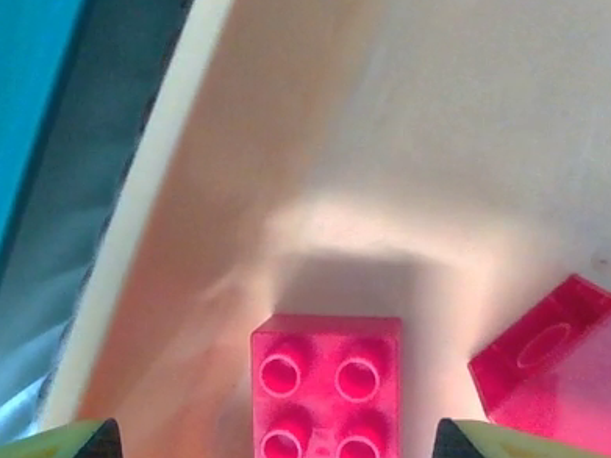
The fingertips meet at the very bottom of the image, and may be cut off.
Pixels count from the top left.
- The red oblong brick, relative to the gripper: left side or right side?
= right
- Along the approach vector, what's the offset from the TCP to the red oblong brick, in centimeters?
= 2.7
